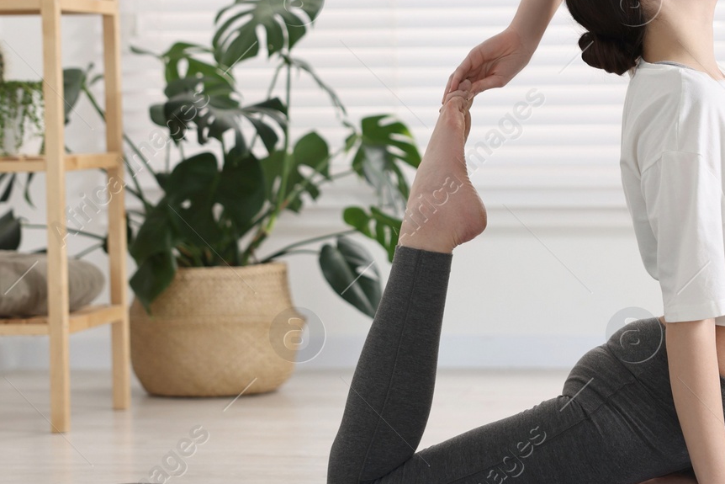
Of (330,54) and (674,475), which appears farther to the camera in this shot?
(330,54)

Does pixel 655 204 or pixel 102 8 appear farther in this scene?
pixel 102 8

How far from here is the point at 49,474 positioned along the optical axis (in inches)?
90.0

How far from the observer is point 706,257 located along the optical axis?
4.74 ft

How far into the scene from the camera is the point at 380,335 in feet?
5.48

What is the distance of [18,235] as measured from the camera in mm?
3075

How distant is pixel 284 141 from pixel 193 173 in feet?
0.91

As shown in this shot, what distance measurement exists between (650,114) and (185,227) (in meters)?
1.61

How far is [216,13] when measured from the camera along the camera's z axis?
136 inches

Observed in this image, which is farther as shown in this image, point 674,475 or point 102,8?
point 102,8

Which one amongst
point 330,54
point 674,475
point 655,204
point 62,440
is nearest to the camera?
point 655,204

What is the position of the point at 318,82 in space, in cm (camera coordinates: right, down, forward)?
(-10, -35, 290)

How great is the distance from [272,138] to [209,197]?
188 millimetres

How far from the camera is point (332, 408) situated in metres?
2.88

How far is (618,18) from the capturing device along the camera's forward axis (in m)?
1.58

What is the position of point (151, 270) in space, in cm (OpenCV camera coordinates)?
(-46, 6, 297)

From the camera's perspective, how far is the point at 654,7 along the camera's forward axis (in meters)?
1.57

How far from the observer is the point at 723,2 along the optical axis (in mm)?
3145

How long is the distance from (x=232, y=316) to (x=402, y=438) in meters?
1.41

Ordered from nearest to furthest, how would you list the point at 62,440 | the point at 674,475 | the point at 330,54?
1. the point at 674,475
2. the point at 62,440
3. the point at 330,54

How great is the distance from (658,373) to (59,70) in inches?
61.4

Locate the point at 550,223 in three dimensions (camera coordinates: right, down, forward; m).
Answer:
(0.47, -0.05, 3.28)

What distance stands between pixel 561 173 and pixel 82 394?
4.12 feet
